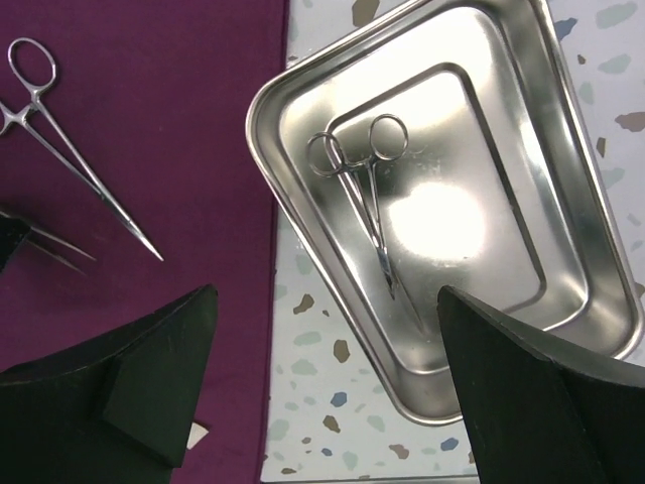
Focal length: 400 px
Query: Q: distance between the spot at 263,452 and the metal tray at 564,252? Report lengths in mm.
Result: 283 mm
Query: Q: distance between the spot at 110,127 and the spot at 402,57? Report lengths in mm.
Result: 188 mm
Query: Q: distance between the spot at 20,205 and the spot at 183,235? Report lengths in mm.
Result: 118 mm
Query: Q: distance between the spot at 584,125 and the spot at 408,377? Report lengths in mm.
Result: 199 mm
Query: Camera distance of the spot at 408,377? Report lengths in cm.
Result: 29.6 cm
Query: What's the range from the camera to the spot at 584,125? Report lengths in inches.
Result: 7.7 in
